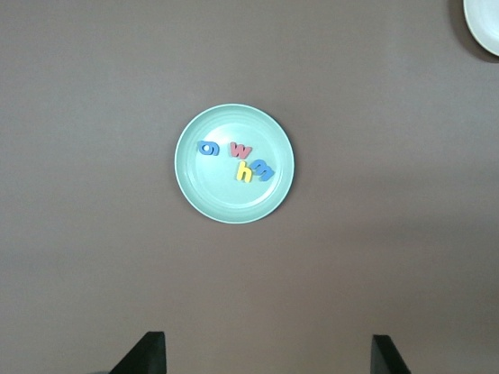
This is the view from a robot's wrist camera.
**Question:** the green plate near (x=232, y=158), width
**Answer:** 0.199 metres

